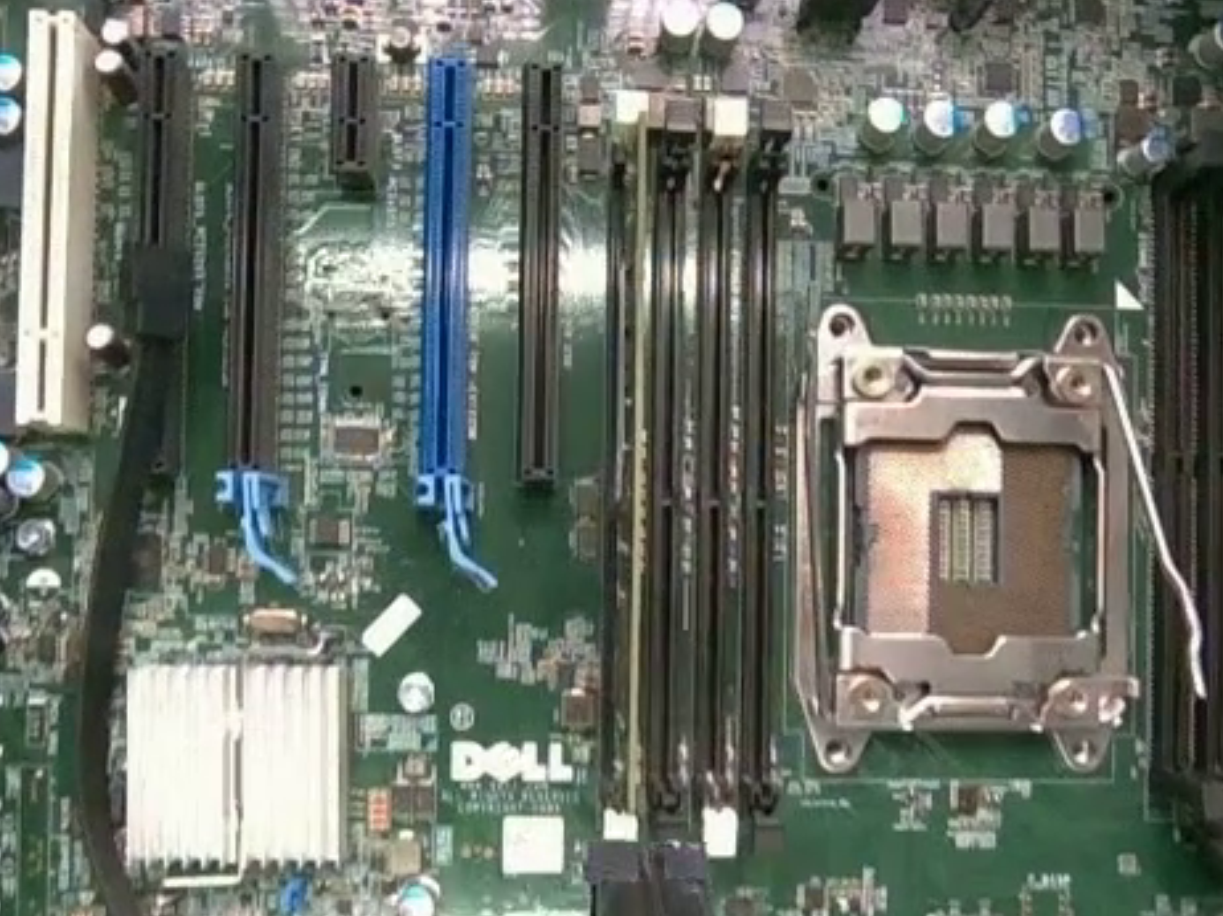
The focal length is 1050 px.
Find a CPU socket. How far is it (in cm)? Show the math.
Pixel: (962, 477)
Edge pixels: (966, 353), (966, 729)
Span in pixels = 729 - 353 = 376 px
Real span: about 8.3 cm
Distance from the camera = focal length * real span / span in pixels = 1050 * 8.3 / 376 = 23.2 cm
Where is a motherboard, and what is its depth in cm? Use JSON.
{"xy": [755, 406], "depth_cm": 22.9}
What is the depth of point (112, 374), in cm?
22.6
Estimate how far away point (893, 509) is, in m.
0.23
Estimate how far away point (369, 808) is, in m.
0.23
